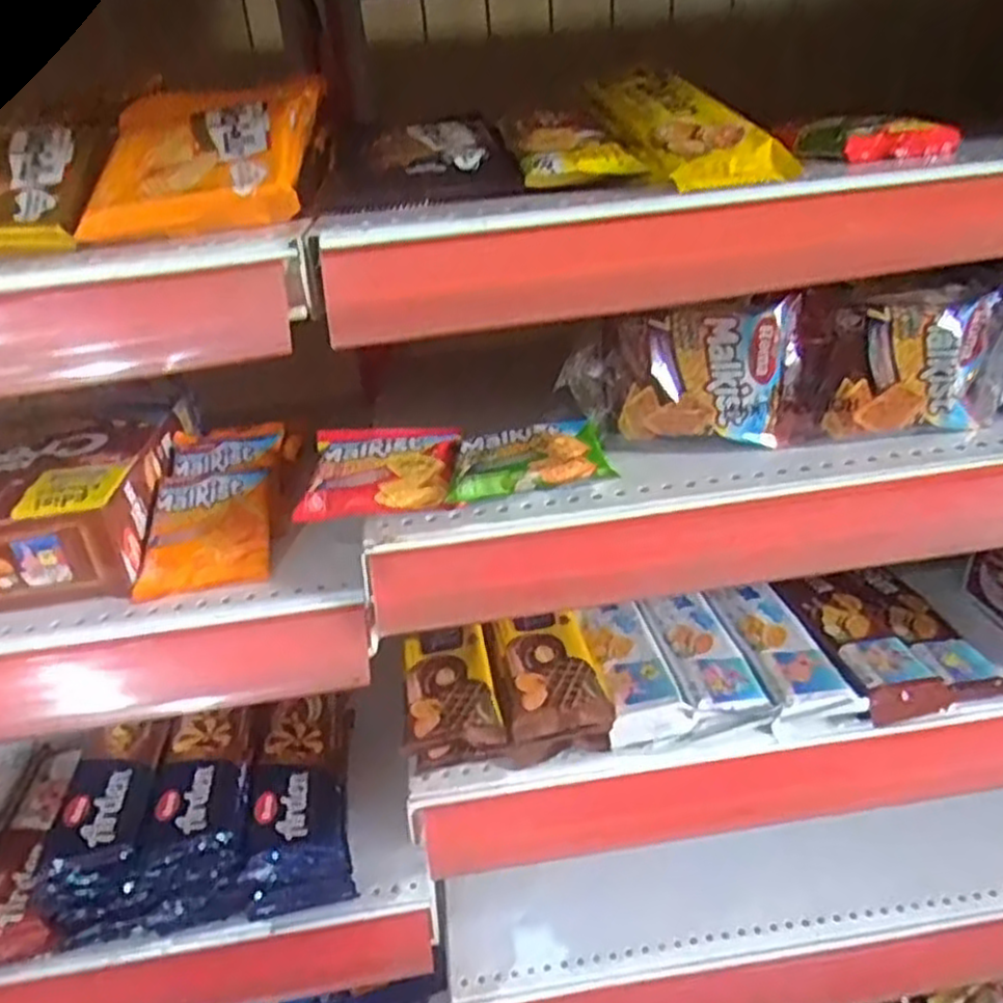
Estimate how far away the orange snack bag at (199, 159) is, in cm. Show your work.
Edge pixels: (77, 243), (323, 80)
Physical size ≈ 15.6 cm
Size in the image = √((323 − 77)² + (243 − 80)²) = 295 px
Focal length ≈ 780 px
Depth = focal length × physical size ÷ size in the image = 780 × 15.6 ÷ 295 = 41.2 cm
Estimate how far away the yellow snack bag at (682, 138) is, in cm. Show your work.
Edge pixels: (589, 87), (801, 172)
Physical size ≈ 12.0 cm
Size in the image = √((801 − 589)² + (172 − 87)²) = 228 px
Depth = focal length × physical size ÷ size in the image = 780 × 12.0 ÷ 228 = 41.1 cm
